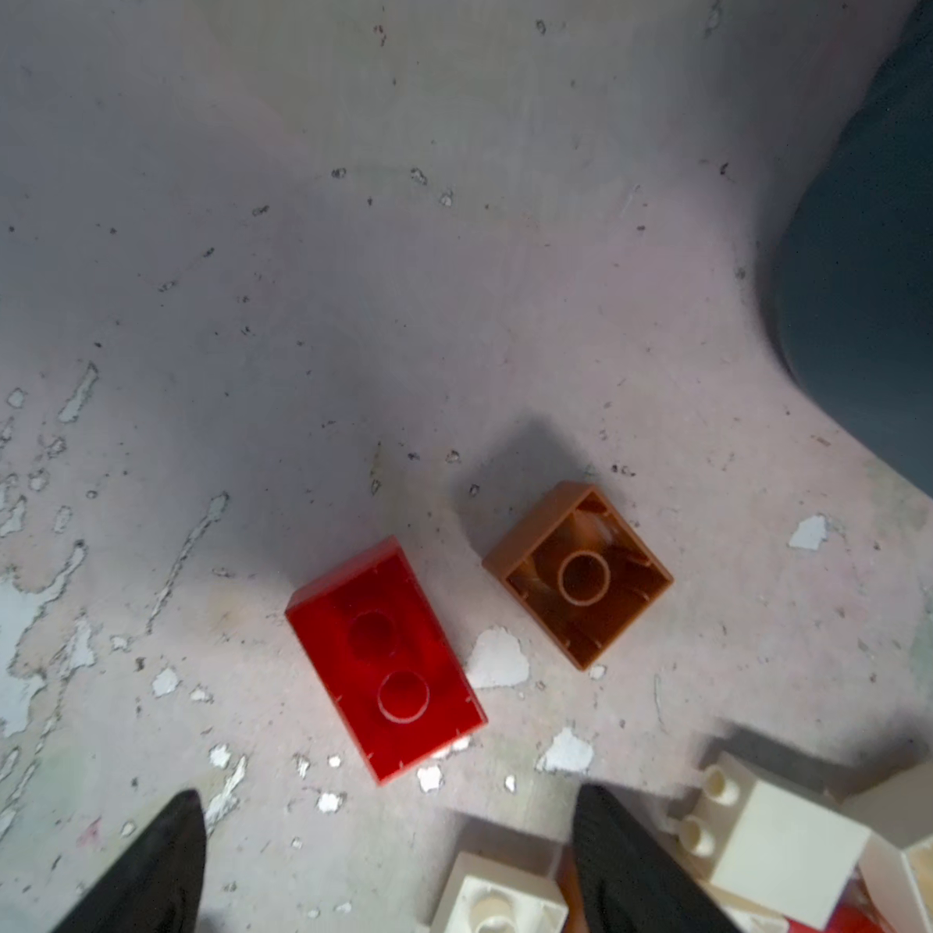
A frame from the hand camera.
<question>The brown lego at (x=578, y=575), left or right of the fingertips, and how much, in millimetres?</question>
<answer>right 51</answer>
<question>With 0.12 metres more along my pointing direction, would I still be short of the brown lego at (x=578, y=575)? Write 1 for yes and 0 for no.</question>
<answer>0</answer>
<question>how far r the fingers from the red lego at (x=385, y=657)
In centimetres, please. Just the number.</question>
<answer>4.0</answer>
